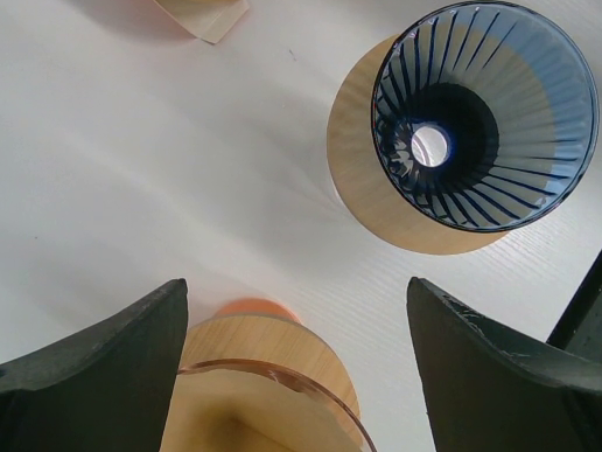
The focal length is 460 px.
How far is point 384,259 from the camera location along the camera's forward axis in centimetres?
38.3

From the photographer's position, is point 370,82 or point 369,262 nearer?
point 370,82

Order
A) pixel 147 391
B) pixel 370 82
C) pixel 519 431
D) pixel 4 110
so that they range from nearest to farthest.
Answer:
pixel 519 431 < pixel 147 391 < pixel 370 82 < pixel 4 110

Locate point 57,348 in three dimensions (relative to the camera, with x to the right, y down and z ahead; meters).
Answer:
(-0.048, 0.024, 0.090)

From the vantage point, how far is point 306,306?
14.95 inches

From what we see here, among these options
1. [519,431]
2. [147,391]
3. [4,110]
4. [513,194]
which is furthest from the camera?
[4,110]

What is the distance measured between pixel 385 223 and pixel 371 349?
0.584 feet

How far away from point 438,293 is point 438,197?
0.109 meters

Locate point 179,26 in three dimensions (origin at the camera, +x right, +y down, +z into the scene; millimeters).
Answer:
(-101, -165, 378)

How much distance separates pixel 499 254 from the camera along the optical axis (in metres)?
0.387

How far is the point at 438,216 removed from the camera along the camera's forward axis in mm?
189

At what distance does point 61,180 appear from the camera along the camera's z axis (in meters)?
0.373

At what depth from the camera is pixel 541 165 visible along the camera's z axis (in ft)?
0.688

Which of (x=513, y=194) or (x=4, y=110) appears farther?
(x=4, y=110)

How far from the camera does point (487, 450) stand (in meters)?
0.086

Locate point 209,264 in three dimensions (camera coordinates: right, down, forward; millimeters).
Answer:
(-76, 32, 377)

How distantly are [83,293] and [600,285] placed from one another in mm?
438

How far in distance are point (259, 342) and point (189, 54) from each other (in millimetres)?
256

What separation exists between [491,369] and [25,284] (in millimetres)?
389

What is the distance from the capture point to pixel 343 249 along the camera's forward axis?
1.250 feet

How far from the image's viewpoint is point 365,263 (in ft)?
1.253

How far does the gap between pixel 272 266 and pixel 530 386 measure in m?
0.315
